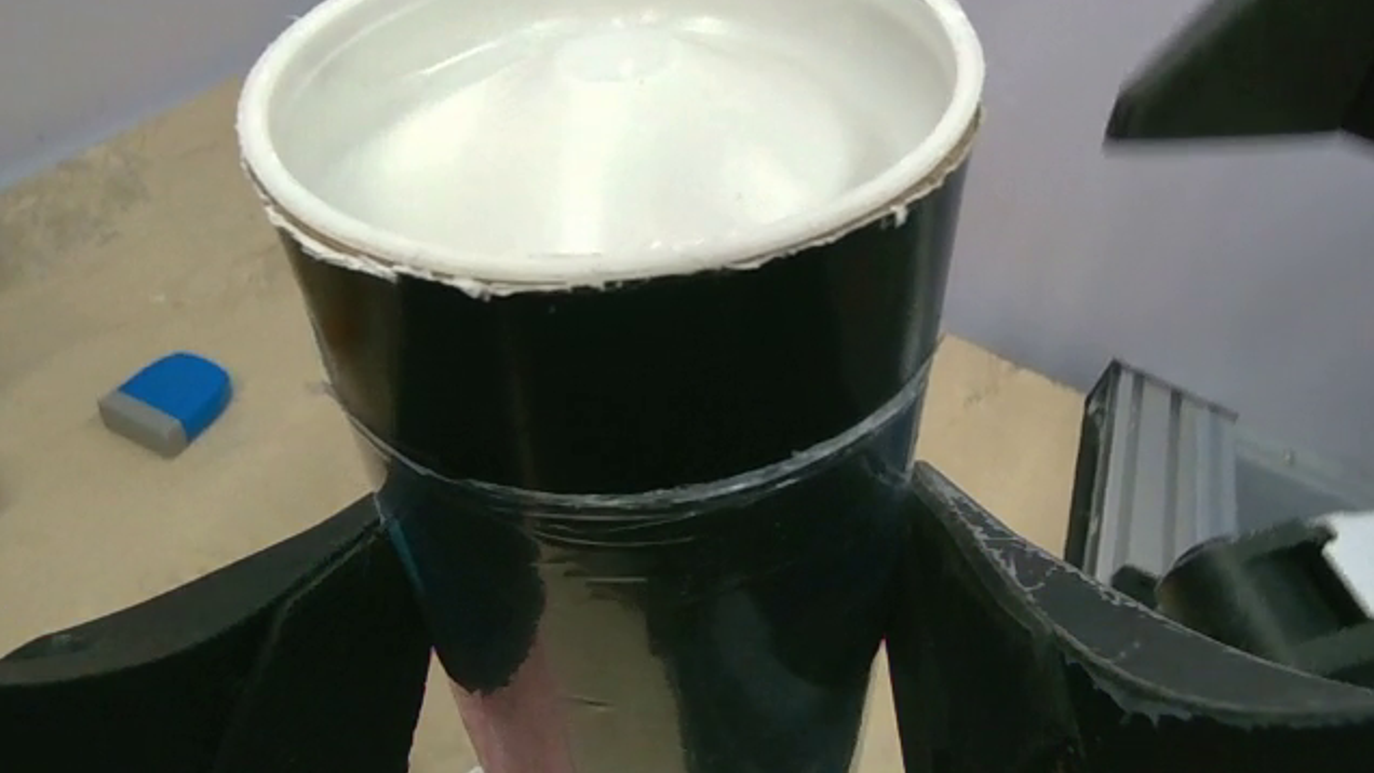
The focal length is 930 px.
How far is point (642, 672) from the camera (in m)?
0.094
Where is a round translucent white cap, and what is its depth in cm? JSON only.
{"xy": [616, 100], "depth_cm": 9.7}
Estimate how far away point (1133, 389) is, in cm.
70.3
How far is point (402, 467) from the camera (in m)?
0.081
